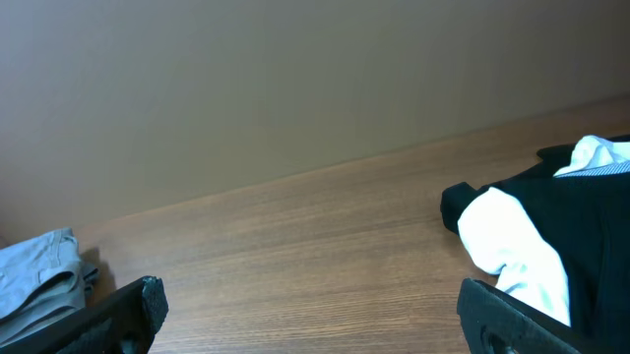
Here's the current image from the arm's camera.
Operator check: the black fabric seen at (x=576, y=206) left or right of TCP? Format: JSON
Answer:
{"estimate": "right"}
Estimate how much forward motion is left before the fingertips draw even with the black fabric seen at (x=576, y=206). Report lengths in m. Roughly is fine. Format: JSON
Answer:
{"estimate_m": 0.21}
